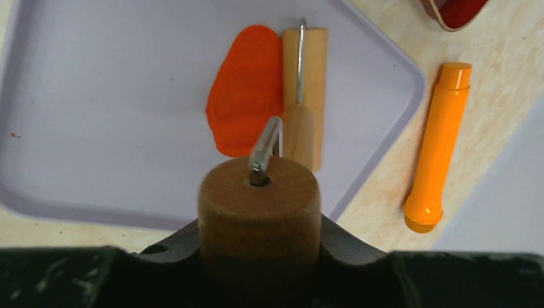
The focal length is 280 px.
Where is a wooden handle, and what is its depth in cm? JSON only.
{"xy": [259, 221], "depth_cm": 7.0}
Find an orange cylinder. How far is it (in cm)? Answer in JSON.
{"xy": [422, 208], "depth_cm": 36.9}
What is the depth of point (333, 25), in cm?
21.1
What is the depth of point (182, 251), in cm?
7.2
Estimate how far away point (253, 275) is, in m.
0.073
